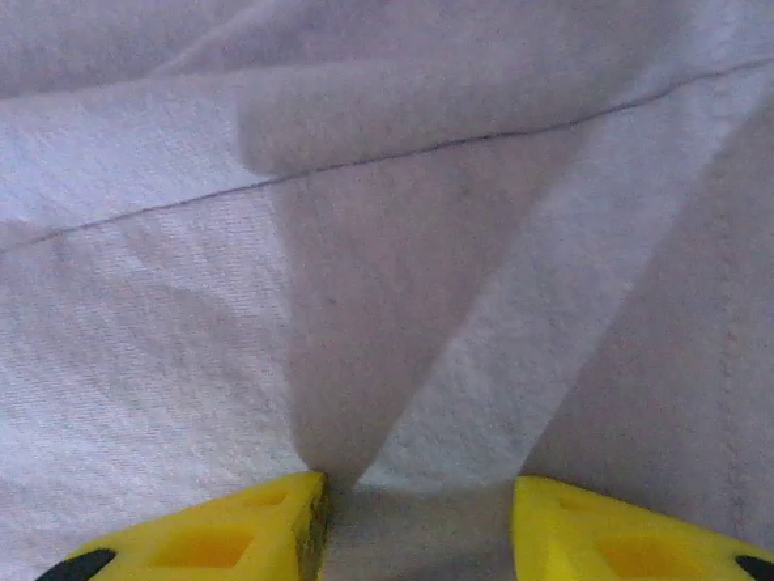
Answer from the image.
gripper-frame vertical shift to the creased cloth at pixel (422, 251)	up by 1.7 in
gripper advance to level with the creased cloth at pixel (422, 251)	0.3 in
